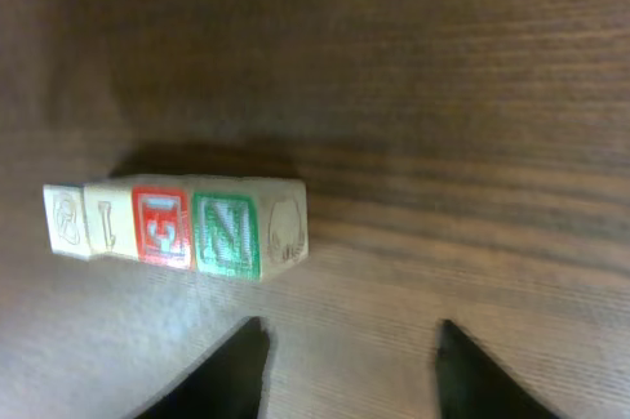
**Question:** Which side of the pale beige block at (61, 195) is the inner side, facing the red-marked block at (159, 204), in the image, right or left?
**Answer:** Right

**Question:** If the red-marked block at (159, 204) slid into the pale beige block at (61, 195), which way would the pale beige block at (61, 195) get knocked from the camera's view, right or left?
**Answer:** Left

